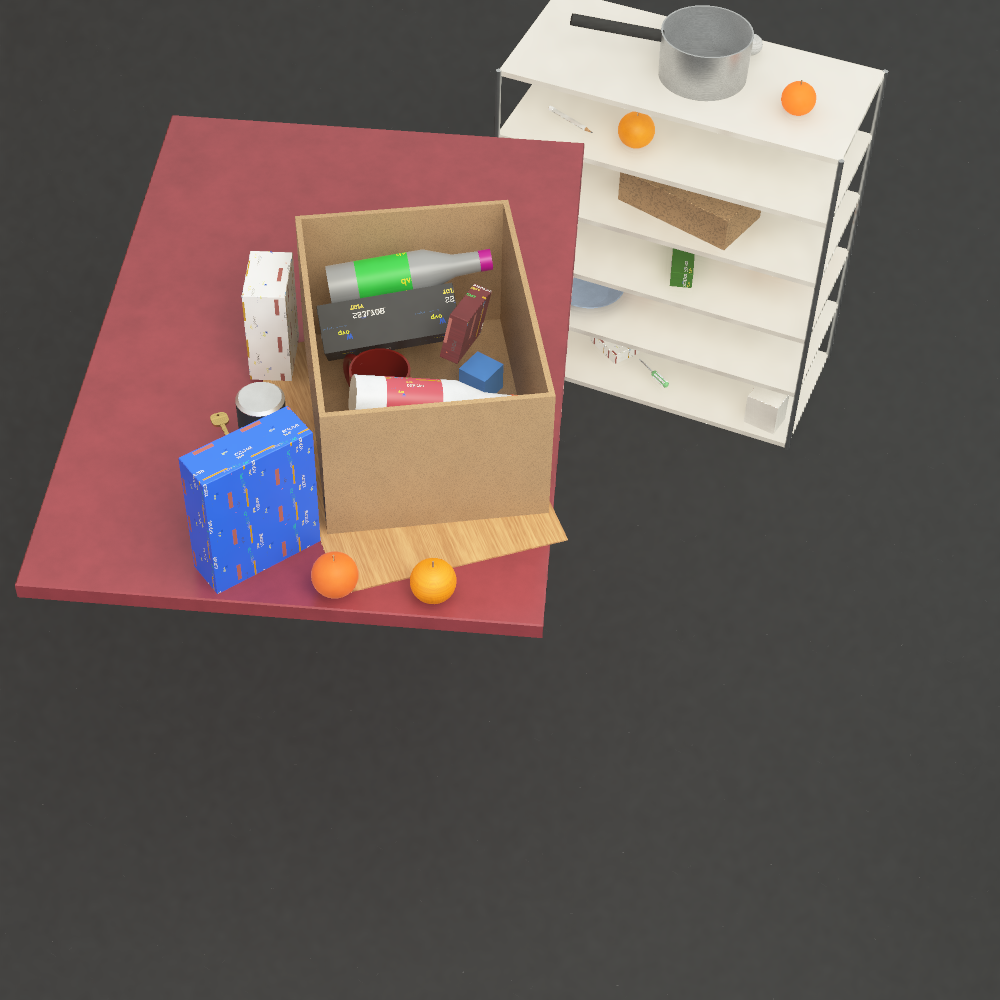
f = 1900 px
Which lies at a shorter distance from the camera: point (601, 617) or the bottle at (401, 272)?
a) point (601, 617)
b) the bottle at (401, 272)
b
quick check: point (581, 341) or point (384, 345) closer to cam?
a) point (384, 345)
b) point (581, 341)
a
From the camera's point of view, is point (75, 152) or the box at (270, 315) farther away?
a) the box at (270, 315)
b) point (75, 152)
b
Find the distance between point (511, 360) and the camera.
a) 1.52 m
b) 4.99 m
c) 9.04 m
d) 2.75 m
d
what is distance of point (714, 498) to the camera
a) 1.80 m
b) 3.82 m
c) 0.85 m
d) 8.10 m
b
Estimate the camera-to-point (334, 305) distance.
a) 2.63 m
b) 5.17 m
a
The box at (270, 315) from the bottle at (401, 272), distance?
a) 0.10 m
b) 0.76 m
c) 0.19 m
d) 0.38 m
c
